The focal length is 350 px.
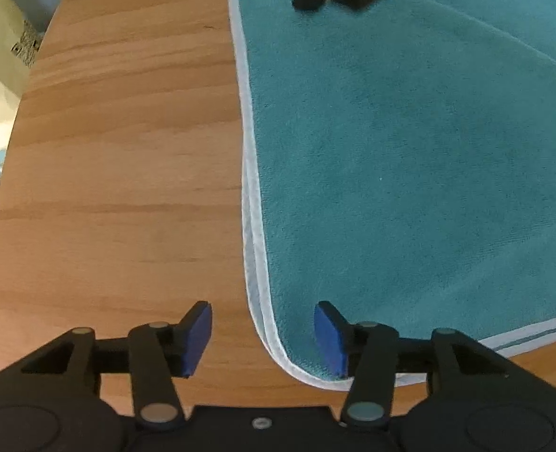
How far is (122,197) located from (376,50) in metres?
0.200

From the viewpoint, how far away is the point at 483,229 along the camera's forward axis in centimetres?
18.7

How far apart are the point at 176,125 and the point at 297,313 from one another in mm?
146

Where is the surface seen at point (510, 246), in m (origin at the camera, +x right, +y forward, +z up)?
(0.143, 0.183, -0.014)

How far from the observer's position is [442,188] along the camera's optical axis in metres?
0.195

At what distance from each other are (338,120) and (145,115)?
0.441 feet

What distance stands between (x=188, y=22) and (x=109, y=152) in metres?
0.123

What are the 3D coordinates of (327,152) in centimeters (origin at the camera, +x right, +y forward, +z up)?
(2.9, 20.4, 4.3)

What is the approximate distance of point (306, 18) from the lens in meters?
0.229

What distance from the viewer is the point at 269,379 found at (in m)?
0.190

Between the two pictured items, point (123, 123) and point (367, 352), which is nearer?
point (367, 352)

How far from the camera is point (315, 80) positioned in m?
0.215

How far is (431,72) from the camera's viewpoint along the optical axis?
0.690 feet

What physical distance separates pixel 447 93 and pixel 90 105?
0.262 m

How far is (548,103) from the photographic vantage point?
0.662ft

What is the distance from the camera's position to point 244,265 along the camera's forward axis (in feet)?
0.649

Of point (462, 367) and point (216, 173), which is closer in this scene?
point (462, 367)

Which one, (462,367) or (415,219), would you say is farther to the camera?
(415,219)

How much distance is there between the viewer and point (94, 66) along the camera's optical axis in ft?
0.803

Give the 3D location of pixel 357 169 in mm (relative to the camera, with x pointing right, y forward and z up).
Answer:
(46, 200, 33)
